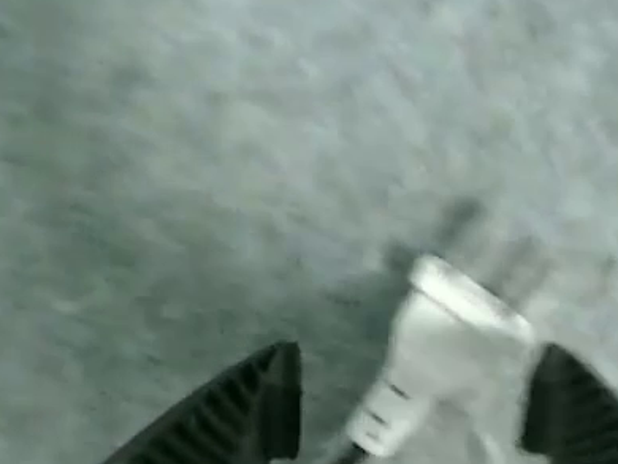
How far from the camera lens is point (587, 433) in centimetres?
10.1

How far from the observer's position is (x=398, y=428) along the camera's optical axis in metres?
0.145

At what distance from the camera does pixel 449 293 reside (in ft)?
0.433

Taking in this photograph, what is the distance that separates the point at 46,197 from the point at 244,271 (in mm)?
50

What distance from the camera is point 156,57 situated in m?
0.150

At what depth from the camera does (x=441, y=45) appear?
0.130 m

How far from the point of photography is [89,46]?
0.155 meters

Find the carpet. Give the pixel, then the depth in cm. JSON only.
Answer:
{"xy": [68, 91], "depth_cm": 15.9}

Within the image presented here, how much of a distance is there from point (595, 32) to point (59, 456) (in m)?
0.154

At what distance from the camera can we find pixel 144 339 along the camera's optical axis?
0.165 metres

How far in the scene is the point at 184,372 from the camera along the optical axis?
0.536ft

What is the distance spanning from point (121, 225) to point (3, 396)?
0.191 feet

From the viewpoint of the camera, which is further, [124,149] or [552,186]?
[124,149]

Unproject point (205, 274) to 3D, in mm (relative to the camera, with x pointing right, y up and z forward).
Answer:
(-22, -9, 156)

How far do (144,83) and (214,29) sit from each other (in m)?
0.020

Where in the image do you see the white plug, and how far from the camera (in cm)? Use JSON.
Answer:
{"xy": [452, 325], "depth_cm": 13.4}

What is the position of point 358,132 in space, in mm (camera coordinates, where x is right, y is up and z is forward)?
(10, 19, 138)

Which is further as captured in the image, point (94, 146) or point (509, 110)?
point (94, 146)

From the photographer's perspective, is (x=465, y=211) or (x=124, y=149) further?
(x=124, y=149)
